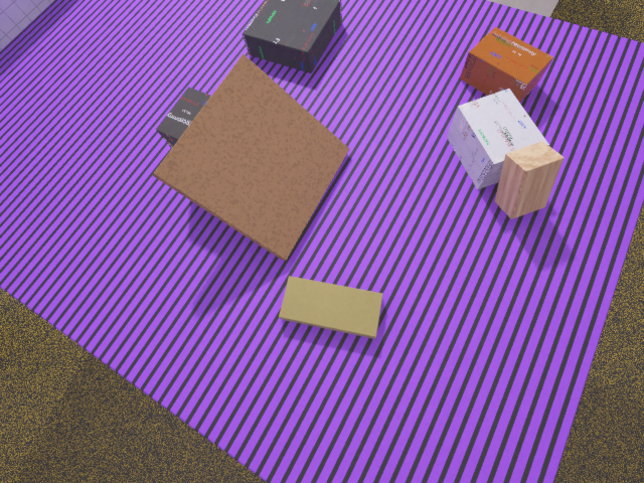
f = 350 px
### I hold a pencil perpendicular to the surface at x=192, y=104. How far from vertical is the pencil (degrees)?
Roughly 0°.

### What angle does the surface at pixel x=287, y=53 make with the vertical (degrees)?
Roughly 0°.

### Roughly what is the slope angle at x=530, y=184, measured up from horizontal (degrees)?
Roughly 70°.

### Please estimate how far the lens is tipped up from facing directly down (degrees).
Roughly 21°.

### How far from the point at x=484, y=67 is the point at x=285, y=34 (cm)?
Roughly 27.9cm.

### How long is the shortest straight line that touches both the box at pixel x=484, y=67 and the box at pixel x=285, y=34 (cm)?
Roughly 20.4cm.

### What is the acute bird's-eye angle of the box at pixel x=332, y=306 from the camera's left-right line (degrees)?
Roughly 12°.

